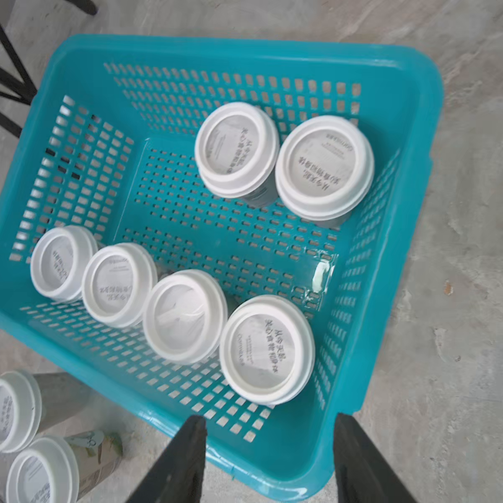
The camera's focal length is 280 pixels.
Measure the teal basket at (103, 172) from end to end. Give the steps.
True span: about 26.3 cm
Edge pixels: (144, 418), (260, 40)
Span in the image = sqrt((260 - 144)^2 + (418 - 40)^2) = 395 px
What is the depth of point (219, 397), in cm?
21.9
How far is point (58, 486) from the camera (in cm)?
24.3
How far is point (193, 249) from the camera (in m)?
0.32
